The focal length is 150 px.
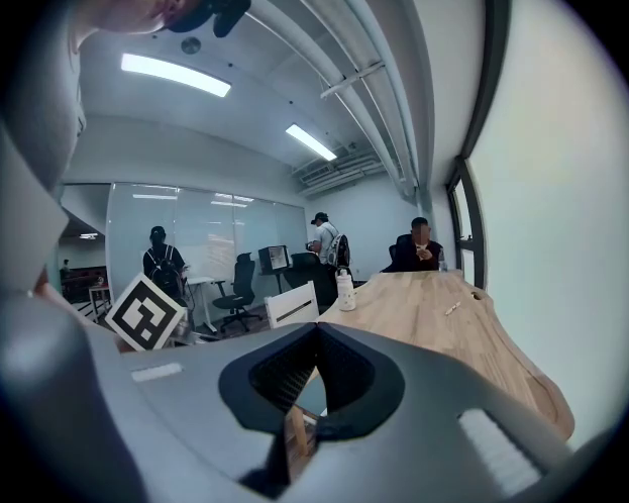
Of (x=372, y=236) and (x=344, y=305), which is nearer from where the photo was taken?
(x=344, y=305)

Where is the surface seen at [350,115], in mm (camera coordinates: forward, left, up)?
(1953, -590, 2243)

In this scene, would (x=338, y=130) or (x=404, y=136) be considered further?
(x=338, y=130)

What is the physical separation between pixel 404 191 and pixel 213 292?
404.5cm

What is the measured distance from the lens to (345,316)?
0.619 meters

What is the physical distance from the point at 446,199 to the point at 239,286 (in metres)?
3.388

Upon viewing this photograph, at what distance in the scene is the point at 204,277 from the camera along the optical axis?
2.241 metres

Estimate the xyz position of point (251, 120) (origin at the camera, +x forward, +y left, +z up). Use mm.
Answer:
(2017, 1093, 2248)

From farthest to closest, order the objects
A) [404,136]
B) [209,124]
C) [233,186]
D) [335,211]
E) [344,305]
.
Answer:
1. [335,211]
2. [233,186]
3. [209,124]
4. [404,136]
5. [344,305]

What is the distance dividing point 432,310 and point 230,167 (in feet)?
12.061

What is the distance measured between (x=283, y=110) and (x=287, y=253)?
8.986ft

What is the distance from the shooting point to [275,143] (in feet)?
8.965

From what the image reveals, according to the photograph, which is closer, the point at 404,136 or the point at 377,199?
the point at 404,136

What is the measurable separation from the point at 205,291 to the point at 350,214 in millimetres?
3573

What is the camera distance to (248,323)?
217.5 cm

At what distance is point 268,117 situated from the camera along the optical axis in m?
2.006

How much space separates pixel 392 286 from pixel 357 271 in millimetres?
2916

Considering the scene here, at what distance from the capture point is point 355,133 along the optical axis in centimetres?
239.0

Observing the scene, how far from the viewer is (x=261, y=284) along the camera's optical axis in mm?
3083

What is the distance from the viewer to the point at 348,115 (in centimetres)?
195.9

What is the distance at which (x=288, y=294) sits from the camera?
2.530ft

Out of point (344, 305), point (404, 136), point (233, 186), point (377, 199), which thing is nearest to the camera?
point (344, 305)

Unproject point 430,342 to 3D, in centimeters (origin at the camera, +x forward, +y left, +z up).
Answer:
(32.5, -32.4, -25.9)
